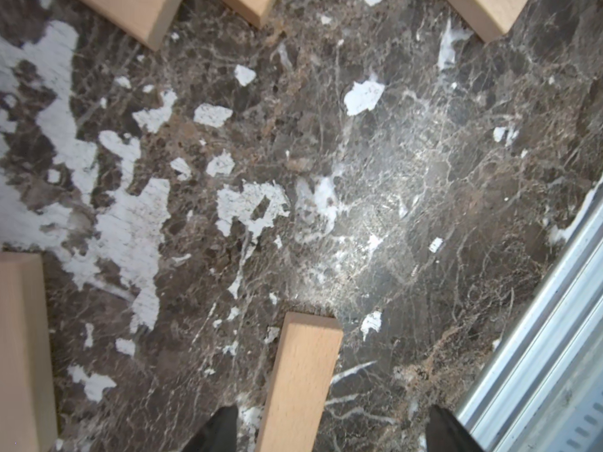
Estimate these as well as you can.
- In which direction and by how much should the end effector translate sideways to align with the plank located at (137, 2)?
- Left by 6.8 centimeters
- Forward distance along the gripper's axis, fingertips to the plank located at (137, 2)?
- 7.0 centimeters
